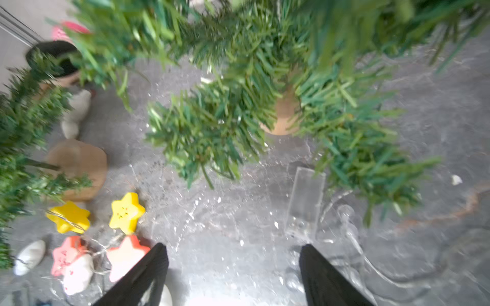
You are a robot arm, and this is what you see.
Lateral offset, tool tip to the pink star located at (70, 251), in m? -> left by 0.275 m
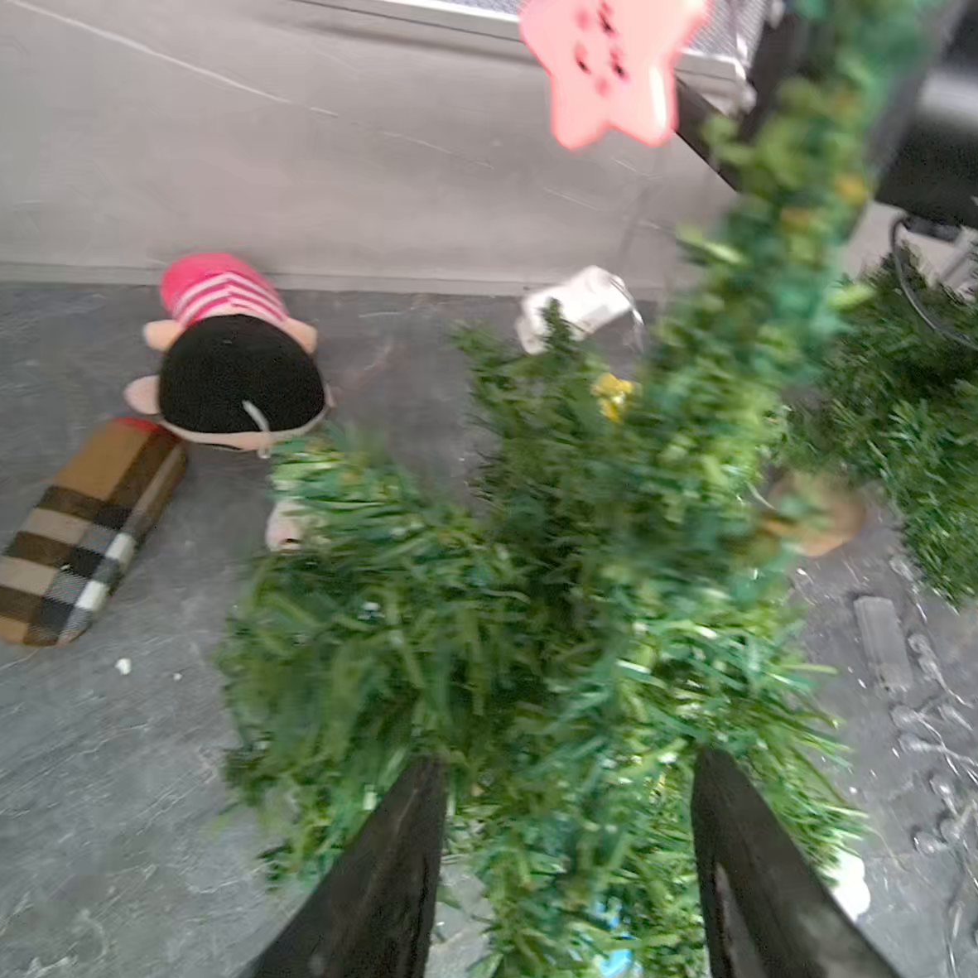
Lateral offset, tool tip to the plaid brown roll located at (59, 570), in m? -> left by 0.330 m
